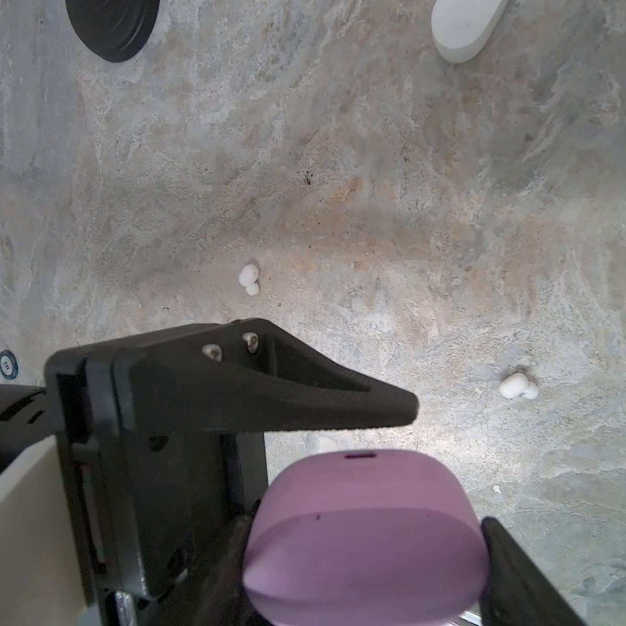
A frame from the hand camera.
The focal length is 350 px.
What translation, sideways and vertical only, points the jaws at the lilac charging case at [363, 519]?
Right by 0 mm, up by 19 mm

